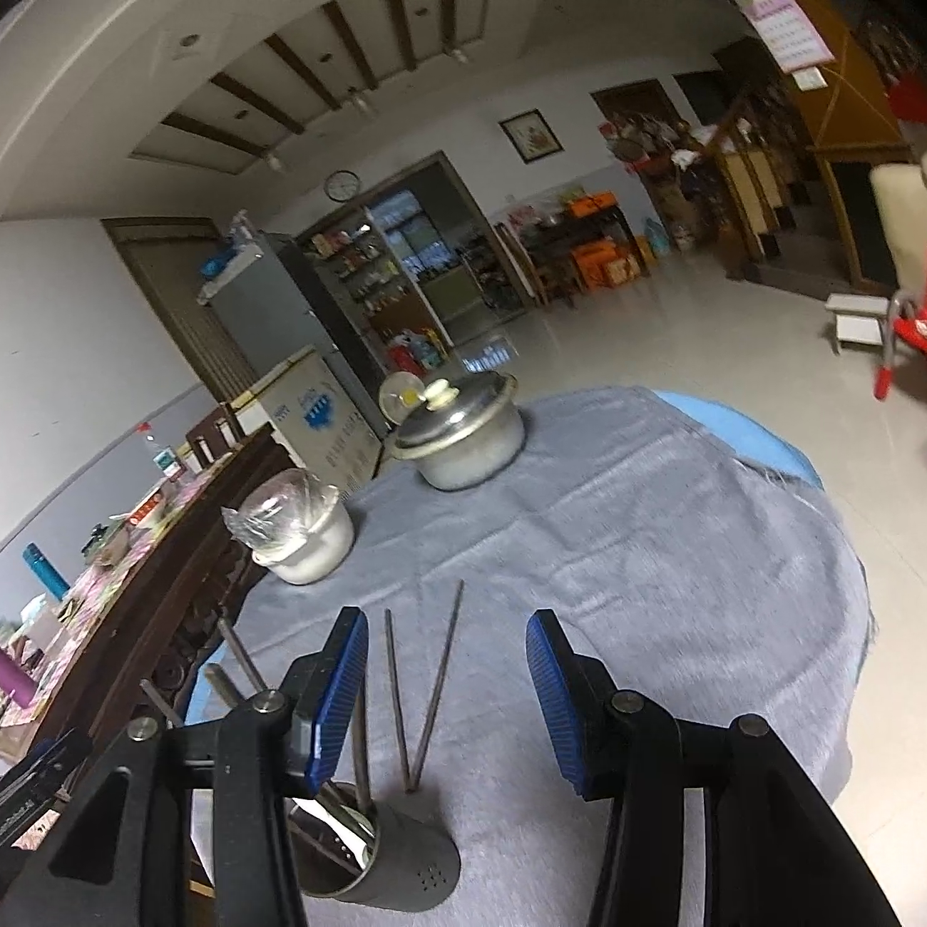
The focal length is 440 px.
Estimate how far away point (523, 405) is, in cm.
78.7
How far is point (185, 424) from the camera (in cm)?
210.3
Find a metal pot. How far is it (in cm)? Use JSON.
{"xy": [464, 433], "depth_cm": 57.9}
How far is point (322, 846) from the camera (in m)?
0.209
